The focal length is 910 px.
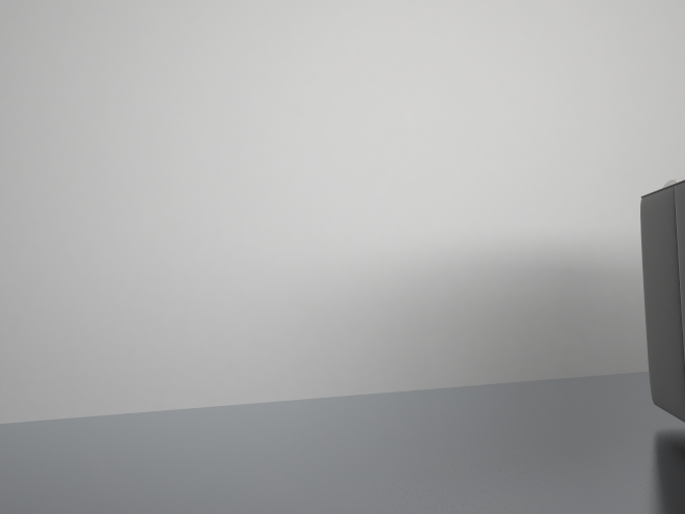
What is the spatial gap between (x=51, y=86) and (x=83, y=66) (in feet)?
0.42

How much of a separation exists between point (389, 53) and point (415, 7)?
0.23 m

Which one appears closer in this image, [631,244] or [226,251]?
[226,251]

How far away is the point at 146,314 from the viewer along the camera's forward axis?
10.8 ft

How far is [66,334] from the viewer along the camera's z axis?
3208 mm

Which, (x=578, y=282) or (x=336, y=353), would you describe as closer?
(x=336, y=353)

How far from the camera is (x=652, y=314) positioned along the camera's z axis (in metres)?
2.58

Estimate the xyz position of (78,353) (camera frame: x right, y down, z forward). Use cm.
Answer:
(-89, 32, 322)

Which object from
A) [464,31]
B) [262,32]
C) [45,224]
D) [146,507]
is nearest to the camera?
[146,507]

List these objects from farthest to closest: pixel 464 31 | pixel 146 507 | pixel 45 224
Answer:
pixel 464 31
pixel 45 224
pixel 146 507

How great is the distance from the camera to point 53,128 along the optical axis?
10.5ft

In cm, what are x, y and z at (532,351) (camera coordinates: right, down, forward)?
(79, 39, 378)

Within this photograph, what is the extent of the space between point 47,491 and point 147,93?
1.64 metres

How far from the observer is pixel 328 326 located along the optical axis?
138 inches

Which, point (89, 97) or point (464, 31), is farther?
point (464, 31)

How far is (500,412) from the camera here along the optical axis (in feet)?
9.67

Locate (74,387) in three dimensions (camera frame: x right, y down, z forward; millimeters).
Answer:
(-901, 435, 3211)

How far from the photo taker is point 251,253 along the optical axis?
3416 mm

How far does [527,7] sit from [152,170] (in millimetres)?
1741

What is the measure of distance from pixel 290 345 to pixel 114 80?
3.77 feet

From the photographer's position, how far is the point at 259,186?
3.43 meters

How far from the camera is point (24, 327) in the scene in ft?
10.4

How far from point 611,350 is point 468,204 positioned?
911mm
